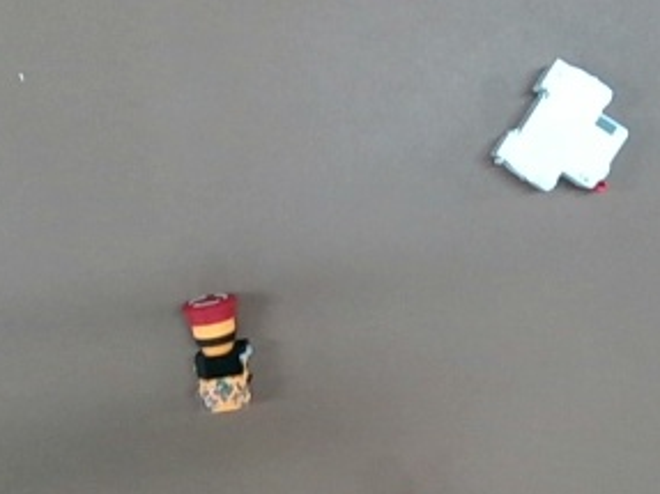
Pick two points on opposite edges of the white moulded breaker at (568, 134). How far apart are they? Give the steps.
True span ≈ 7.9 cm
Edges: (535, 187), (601, 82)
Apparent span = √((601 - 535)² + (187 - 82)²) = 124 px
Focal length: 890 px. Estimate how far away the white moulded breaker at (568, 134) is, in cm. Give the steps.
Distance = focal length × true span / apparent span = 890 × 7.9 / 124 = 56.7 cm
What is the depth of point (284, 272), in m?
0.63
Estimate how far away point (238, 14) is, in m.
0.61
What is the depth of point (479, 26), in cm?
60.4
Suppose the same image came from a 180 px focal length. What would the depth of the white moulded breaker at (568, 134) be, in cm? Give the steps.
Distance = focal length × true span / apparent span = 180 × 7.9 / 124 = 11.5 cm
